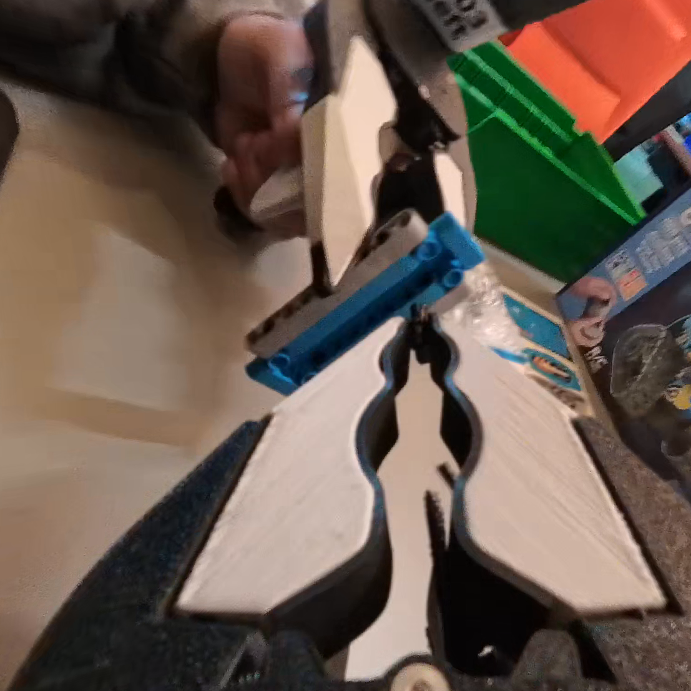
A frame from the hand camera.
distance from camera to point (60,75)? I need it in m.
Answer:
0.272
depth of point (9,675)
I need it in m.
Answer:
0.148
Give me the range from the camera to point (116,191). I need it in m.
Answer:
0.268
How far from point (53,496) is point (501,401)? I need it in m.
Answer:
0.153
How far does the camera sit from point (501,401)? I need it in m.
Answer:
0.095
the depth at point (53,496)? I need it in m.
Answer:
0.178
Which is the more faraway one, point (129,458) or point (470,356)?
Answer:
point (129,458)
